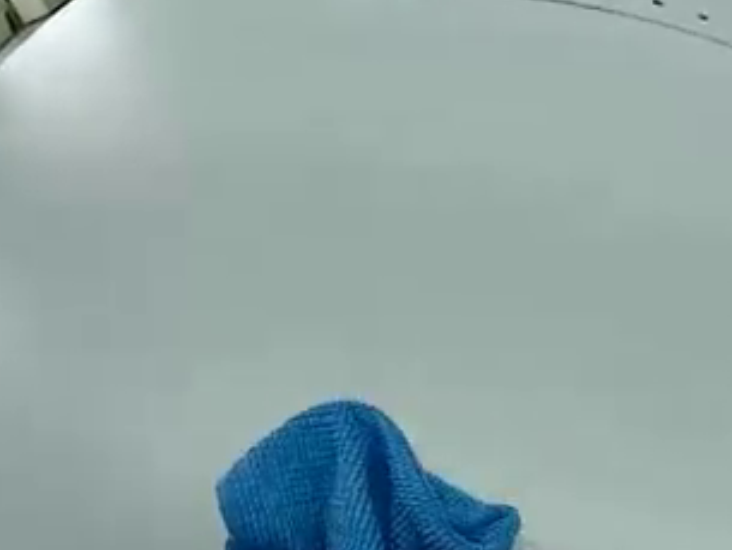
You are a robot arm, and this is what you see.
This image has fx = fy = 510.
I want to know how far the spot at pixel x=322, y=481 is from the camera. Give it in metres. Leave out the unit.
Answer:
0.109
Compute the depth of the spot at pixel x=378, y=462 in camera coordinates. Give it in metres. Leave out the unit.
Answer:
0.109
Verify: the spot at pixel x=210, y=318 has smaller depth from the camera than the spot at pixel x=130, y=217. (Y/N)
Answer:
Y
Which is nearer in depth, the spot at pixel x=337, y=123 or the spot at pixel x=66, y=356?
Answer:
spot at pixel x=66, y=356
